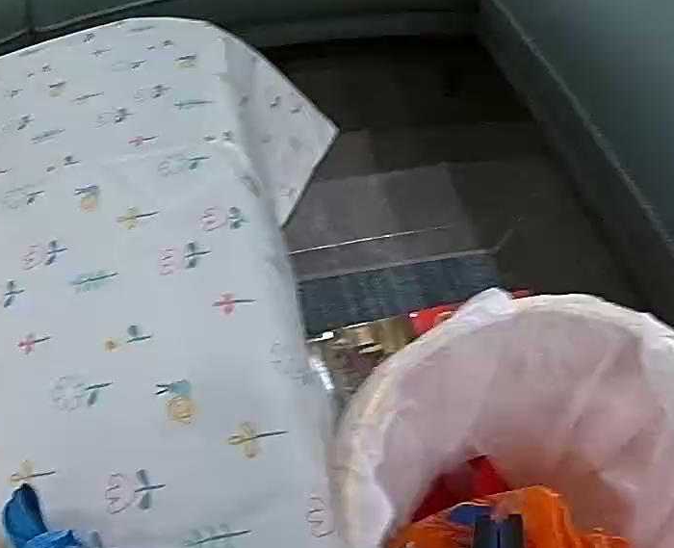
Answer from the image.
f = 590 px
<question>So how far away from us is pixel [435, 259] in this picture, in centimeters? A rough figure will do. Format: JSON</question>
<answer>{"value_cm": 85}</answer>
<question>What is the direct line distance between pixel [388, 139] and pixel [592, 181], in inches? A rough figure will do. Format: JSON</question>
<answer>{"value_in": 18}</answer>
